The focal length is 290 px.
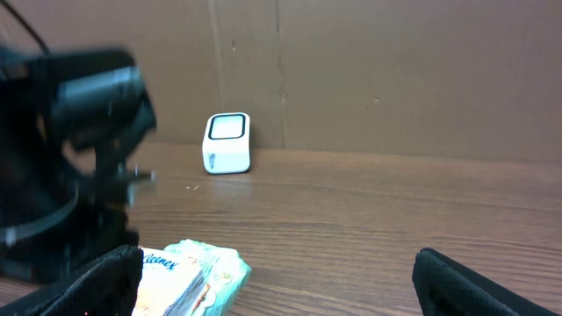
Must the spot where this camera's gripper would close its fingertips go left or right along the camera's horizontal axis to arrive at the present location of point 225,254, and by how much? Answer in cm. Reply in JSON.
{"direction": "left", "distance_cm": 3.8}

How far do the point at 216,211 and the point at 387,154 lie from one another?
375 mm

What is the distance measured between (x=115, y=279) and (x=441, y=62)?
0.58 meters

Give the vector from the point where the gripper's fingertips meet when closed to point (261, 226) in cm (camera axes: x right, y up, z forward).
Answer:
(-2.4, -6.4, 31.3)

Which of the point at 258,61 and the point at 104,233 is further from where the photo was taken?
the point at 258,61

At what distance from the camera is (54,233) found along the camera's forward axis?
21.1cm

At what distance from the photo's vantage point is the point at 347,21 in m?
0.52

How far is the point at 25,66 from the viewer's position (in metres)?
0.16

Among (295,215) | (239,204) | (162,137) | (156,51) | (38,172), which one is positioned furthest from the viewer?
(162,137)

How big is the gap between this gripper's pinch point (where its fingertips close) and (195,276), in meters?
0.10

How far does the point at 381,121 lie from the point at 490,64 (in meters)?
0.20

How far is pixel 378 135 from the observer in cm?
59.4

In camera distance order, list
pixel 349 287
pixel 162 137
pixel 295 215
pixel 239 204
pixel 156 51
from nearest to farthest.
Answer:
pixel 349 287 < pixel 295 215 < pixel 239 204 < pixel 156 51 < pixel 162 137

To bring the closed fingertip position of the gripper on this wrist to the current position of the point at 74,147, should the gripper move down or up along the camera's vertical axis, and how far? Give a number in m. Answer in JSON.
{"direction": "up", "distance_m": 0.041}

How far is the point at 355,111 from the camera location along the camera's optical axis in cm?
58.6

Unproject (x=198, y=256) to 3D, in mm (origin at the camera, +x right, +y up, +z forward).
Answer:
(-56, -70, 200)

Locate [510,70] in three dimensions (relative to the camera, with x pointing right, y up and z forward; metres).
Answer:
(0.400, 0.148, 0.485)

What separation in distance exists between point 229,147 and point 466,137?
1.502 feet

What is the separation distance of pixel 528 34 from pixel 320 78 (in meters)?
0.34

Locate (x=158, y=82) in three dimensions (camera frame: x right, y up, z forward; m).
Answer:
(-0.289, 0.178, 0.683)

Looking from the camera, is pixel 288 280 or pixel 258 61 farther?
pixel 258 61

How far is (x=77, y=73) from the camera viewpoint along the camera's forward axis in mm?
183

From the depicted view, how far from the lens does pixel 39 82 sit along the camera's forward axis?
0.562 feet

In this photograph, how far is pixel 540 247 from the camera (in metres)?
0.34

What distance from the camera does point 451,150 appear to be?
56.6 cm

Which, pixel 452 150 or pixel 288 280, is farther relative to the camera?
pixel 452 150

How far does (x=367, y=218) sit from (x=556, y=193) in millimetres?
307
